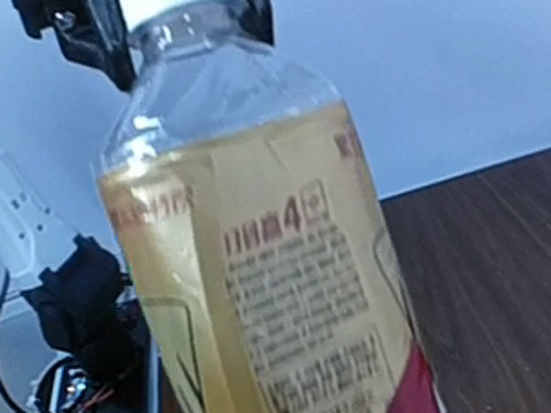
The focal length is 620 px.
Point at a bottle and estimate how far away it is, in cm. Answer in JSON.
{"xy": [235, 179], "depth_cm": 12.4}
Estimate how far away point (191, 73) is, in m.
0.128
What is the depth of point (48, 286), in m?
0.477
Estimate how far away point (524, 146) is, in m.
0.793
